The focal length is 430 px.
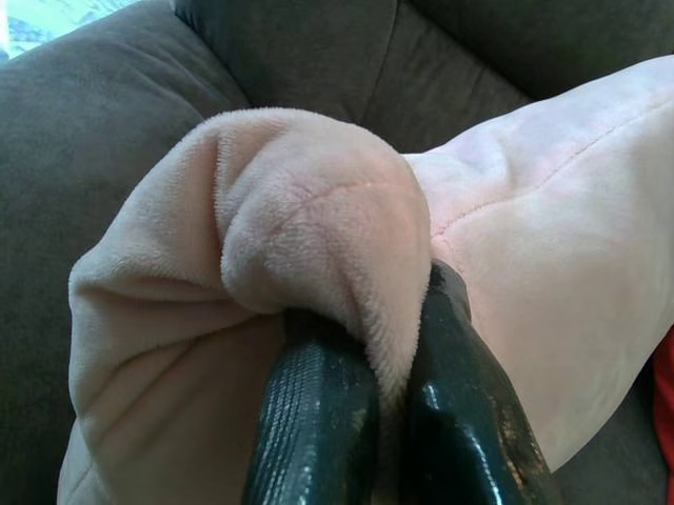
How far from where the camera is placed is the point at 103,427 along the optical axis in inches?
3.90

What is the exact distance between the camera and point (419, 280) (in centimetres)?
6.7

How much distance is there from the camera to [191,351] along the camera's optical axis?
0.324 ft

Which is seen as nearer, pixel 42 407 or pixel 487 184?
pixel 487 184

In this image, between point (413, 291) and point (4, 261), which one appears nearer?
point (413, 291)

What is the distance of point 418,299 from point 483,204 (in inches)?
2.63

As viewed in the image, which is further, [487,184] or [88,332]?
[487,184]

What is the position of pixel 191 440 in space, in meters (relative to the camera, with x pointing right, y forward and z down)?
(-0.035, 0.099, 0.044)

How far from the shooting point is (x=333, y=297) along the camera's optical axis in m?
0.060

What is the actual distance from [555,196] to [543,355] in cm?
5.2

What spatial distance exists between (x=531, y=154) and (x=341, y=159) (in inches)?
4.29

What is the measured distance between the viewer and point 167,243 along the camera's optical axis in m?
0.084

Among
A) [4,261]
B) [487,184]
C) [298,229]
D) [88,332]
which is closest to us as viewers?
[298,229]

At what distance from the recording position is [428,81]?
24.14 inches

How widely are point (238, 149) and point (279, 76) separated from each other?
535 millimetres

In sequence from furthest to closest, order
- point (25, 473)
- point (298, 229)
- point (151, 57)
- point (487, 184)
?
point (151, 57), point (25, 473), point (487, 184), point (298, 229)

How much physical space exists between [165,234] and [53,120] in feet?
1.102

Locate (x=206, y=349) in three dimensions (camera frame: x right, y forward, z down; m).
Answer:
(-0.031, 0.098, 0.023)

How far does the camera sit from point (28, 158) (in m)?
0.300

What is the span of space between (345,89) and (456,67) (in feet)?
0.563

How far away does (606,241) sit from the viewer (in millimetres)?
127

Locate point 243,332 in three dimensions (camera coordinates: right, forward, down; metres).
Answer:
(-0.021, 0.093, 0.018)

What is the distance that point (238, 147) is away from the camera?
7.5cm
